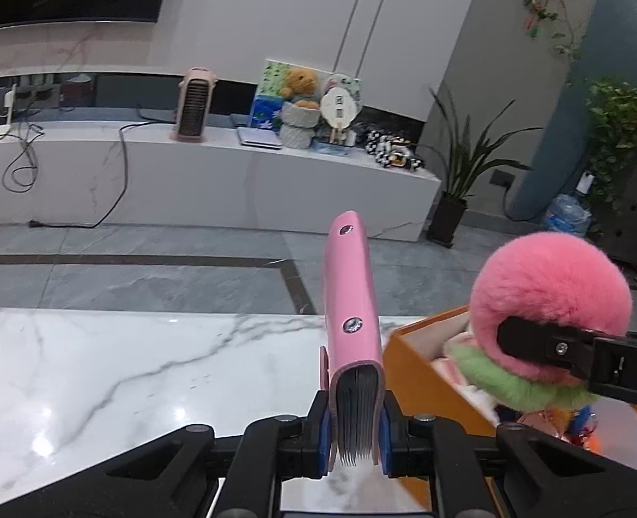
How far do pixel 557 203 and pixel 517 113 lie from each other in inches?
21.97

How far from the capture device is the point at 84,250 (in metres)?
1.151

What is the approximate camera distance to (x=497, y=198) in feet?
7.046

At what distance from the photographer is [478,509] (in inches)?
2.20

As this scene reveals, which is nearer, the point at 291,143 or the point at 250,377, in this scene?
the point at 250,377

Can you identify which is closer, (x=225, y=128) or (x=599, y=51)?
(x=225, y=128)

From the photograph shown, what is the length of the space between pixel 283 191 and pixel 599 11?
6.627 feet

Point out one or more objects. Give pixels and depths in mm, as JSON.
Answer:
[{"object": "marble table", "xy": [83, 366], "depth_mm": 334}, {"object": "pink notebook", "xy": [353, 322], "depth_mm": 129}]

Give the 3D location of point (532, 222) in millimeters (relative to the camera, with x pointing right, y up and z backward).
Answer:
(1332, 260, -2306)

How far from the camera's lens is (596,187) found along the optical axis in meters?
2.014

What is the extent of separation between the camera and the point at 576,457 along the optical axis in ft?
0.221

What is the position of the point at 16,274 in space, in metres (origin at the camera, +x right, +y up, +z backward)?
(-0.907, -0.015, -0.968)

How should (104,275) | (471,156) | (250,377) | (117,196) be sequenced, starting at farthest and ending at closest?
(471,156), (117,196), (104,275), (250,377)

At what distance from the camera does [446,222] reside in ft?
5.906

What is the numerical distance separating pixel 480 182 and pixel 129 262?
1755mm

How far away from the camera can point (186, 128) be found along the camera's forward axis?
4.035ft

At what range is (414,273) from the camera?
5.020 ft

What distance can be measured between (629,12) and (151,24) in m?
2.526
